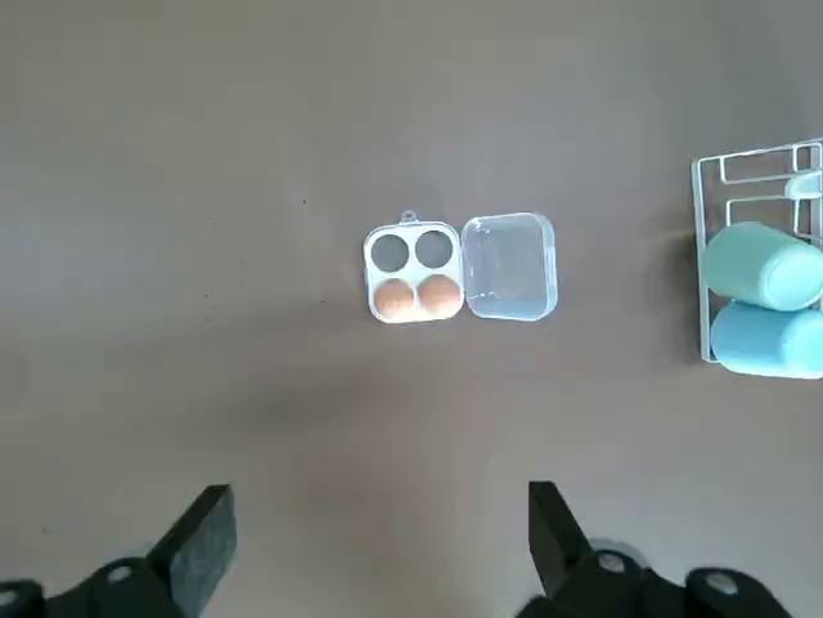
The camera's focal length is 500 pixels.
Image vertical correction to aim the jaws at the raised lid at column 509, row 268: Up
the raised lid at column 509, row 268 horizontal side vs hand: Right
remaining end effector advance to the raised lid at column 509, row 268: 366 mm
